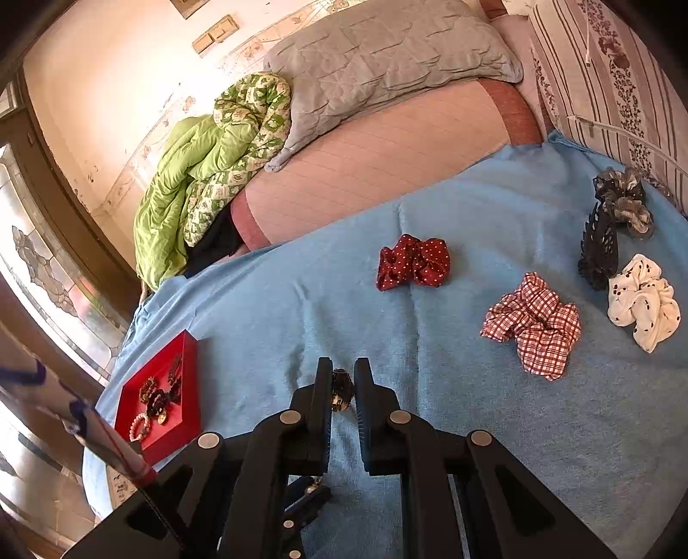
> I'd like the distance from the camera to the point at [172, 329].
It's roughly 21.6 in from the lens.
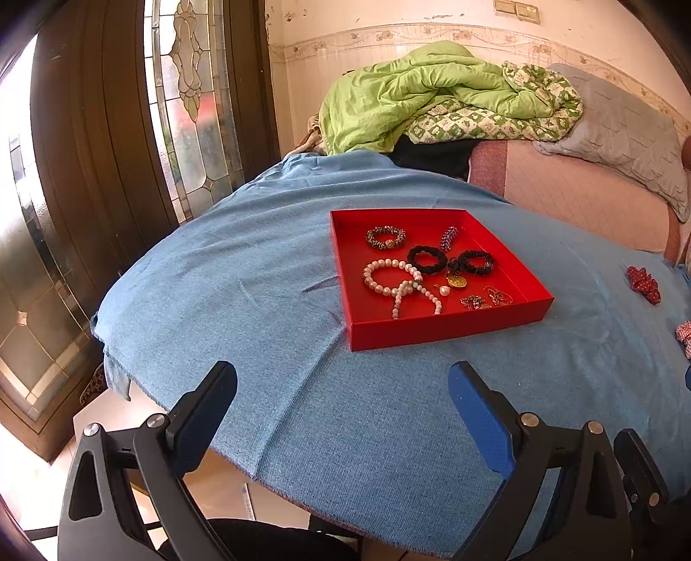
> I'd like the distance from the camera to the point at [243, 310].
It's roughly 11.0 in from the lens.
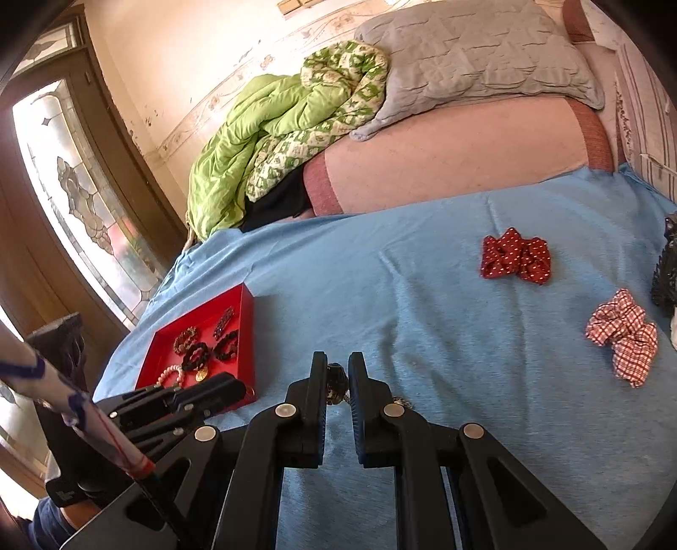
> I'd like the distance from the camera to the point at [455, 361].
It's roughly 8.4 in from the lens.
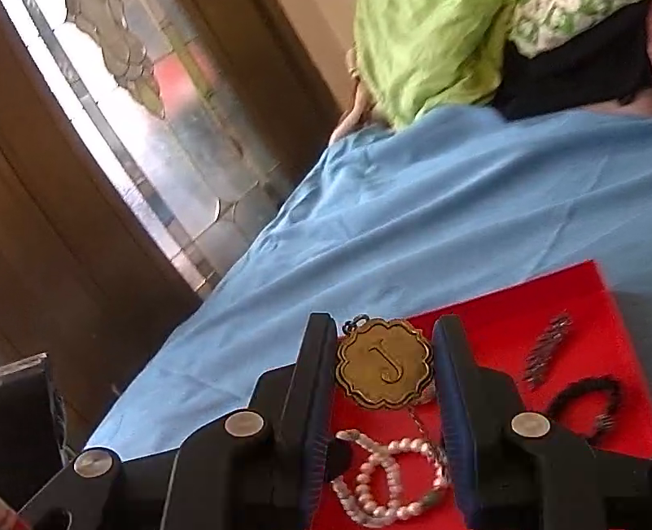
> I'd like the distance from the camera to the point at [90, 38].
It's roughly 35.3 in from the lens.
